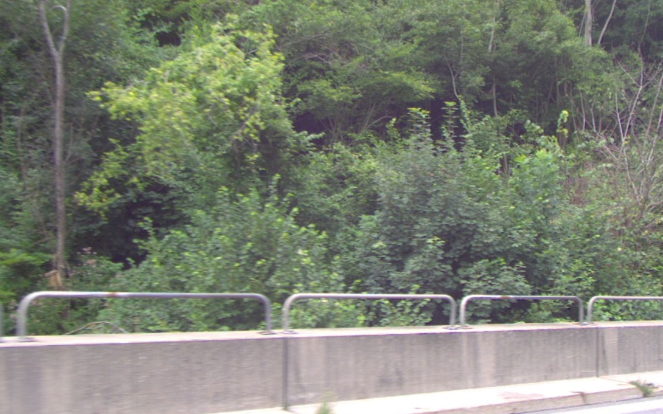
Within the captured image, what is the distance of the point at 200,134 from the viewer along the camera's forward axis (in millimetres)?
14228

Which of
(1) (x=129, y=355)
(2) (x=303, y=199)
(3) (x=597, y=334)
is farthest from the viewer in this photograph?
(2) (x=303, y=199)

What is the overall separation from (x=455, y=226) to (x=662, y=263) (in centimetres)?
731

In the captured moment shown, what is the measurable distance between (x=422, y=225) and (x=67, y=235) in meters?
9.02

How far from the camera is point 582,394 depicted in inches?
284

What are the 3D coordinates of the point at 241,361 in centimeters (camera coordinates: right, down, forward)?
(-88, 145, 570)

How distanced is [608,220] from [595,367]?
5963 mm

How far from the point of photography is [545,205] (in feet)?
47.0

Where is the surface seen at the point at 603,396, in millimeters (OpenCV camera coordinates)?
(3398, 2272, 7376)

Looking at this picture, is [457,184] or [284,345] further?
[457,184]

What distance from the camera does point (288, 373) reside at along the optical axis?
19.6 ft

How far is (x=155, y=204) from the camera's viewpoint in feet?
57.3

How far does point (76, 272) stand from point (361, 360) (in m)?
10.3

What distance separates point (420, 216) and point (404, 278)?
1.73m

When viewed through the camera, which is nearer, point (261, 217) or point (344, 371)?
point (344, 371)

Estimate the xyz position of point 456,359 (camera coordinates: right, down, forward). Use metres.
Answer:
(1.52, 1.79, 7.19)

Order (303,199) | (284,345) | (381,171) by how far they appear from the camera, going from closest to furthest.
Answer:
(284,345), (381,171), (303,199)

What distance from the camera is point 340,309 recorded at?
10233 millimetres

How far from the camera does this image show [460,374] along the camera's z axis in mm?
7109

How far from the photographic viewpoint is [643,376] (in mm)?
8059

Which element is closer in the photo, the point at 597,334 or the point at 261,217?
the point at 597,334

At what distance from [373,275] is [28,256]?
8.37 metres

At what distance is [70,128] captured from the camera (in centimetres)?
1567
